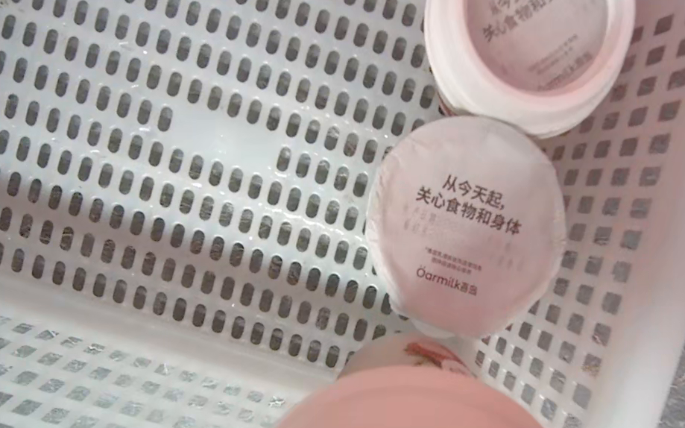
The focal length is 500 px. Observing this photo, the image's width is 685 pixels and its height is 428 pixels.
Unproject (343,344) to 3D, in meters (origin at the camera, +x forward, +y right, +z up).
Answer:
(0.245, 0.002, -0.061)

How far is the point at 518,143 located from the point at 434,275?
52 mm

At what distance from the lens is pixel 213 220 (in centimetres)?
24.9

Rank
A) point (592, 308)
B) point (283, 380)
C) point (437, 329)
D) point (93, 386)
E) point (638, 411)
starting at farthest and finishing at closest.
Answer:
point (283, 380)
point (93, 386)
point (437, 329)
point (592, 308)
point (638, 411)

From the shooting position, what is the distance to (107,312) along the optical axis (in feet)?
0.827

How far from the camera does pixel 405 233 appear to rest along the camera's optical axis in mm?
177

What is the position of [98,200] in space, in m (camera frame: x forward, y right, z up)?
(0.255, -0.113, 0.005)

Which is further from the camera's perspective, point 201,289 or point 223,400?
point 201,289

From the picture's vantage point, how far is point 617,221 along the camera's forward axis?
6.52 inches

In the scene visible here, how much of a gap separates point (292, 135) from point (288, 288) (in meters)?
0.069

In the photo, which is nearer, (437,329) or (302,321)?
(437,329)

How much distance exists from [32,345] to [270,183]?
120 millimetres

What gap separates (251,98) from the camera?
25.0cm

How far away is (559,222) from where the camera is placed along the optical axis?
0.170 metres

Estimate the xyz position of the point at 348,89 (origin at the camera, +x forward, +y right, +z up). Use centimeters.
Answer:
(24.8, 0.4, 5.4)

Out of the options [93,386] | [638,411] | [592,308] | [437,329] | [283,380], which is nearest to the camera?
[638,411]

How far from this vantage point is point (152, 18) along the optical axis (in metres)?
0.253

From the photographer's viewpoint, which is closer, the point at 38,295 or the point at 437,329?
the point at 437,329

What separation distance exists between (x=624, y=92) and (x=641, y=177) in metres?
0.041

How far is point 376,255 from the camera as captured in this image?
0.177 meters

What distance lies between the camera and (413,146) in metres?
0.175

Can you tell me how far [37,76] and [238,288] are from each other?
0.421ft

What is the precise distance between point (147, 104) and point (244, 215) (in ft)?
0.216
